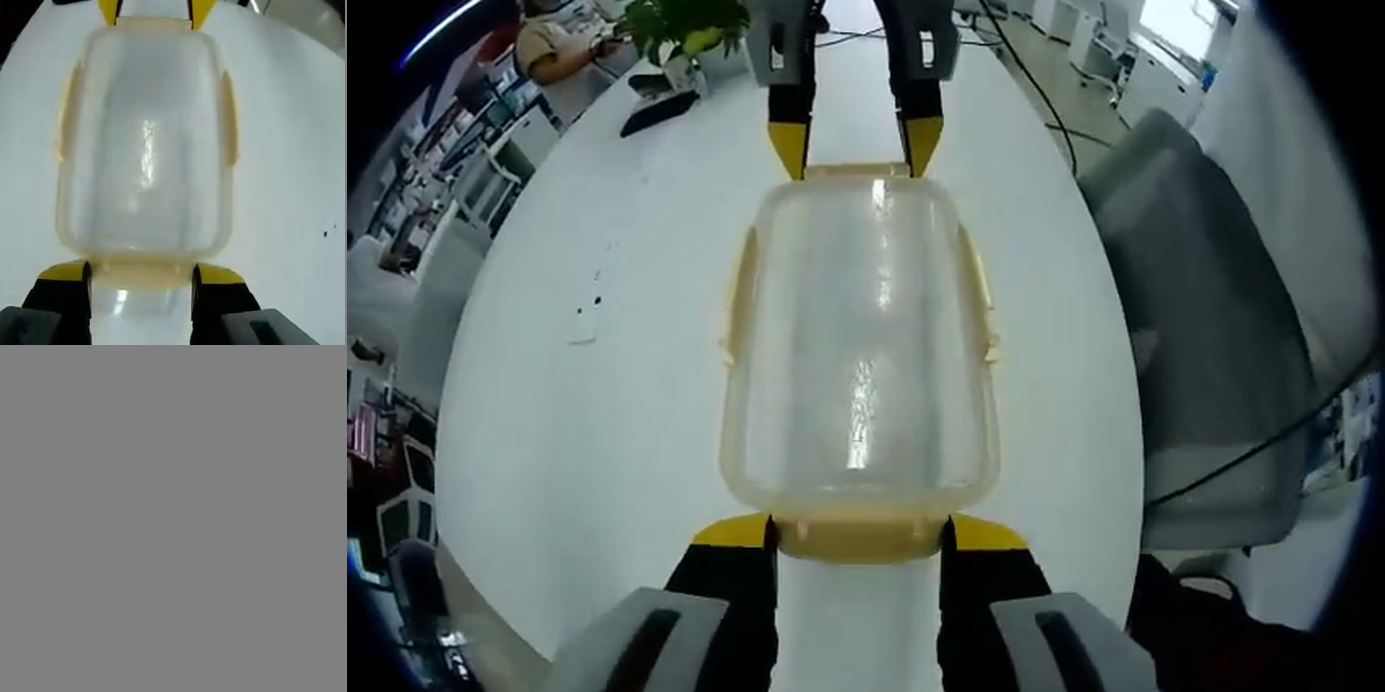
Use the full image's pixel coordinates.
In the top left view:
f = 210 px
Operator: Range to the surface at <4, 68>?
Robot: 24.1 cm
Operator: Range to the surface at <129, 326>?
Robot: 20.8 cm
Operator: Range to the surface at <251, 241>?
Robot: 25.8 cm
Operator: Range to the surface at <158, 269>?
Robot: 11.4 cm
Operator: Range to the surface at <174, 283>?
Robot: 11.6 cm
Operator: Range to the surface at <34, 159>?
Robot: 22.6 cm
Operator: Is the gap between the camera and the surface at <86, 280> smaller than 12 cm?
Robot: yep
